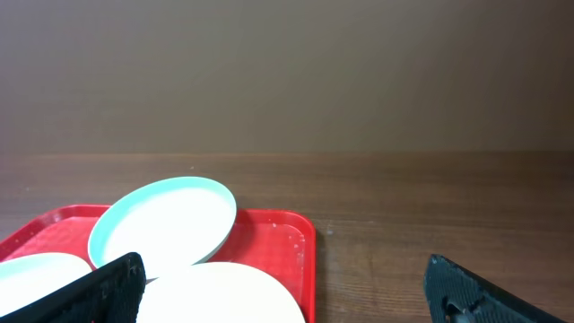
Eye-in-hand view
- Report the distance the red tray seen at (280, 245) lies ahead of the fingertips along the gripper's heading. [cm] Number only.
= 22
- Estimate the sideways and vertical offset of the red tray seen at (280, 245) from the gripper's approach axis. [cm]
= left: 1, down: 18
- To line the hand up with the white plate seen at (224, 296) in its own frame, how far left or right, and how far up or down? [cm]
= left: 6, down: 18
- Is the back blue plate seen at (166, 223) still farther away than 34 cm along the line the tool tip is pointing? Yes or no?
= no
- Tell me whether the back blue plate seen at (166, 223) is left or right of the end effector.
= left
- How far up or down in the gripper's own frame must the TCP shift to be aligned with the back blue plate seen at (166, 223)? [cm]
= down: 18
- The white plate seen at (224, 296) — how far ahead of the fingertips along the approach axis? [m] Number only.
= 0.14
